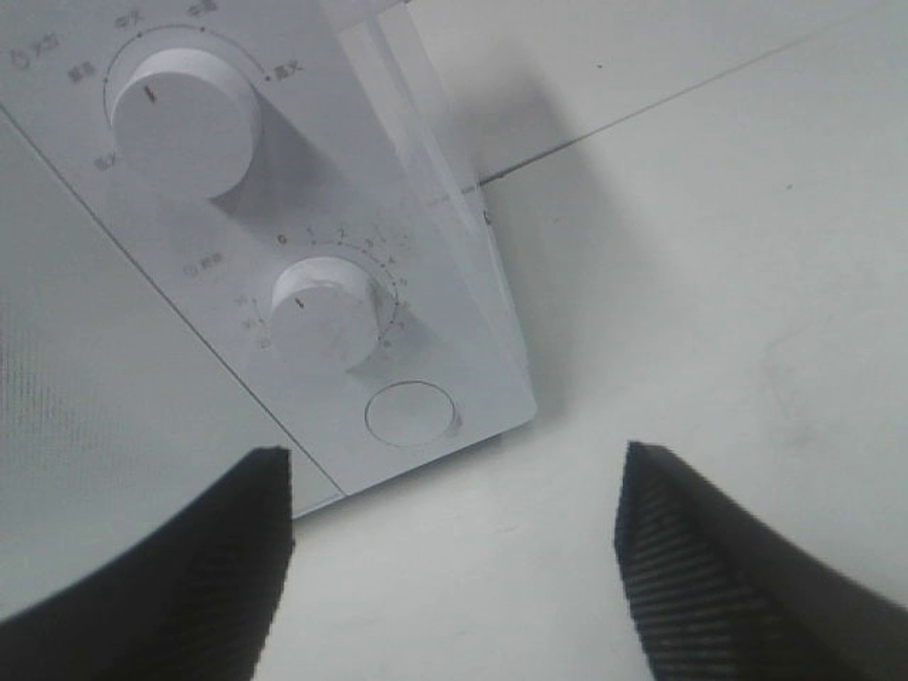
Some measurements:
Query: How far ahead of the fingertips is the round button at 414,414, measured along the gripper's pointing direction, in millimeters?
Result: 149 millimeters
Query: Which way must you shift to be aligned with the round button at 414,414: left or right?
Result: Left
